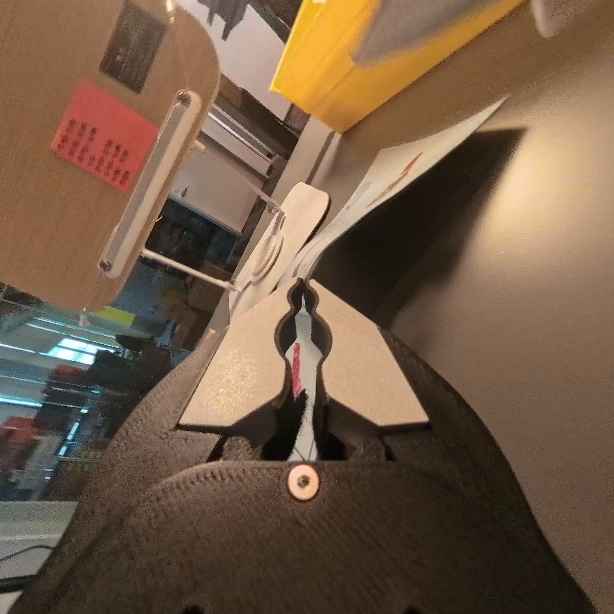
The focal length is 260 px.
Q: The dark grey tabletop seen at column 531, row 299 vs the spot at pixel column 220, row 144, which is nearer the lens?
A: The dark grey tabletop seen at column 531, row 299
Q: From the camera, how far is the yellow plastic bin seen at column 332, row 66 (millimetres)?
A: About 252 millimetres
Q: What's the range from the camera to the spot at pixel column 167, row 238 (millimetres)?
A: About 4005 millimetres
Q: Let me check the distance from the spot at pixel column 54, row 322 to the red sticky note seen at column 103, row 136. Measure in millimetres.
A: About 6255 millimetres
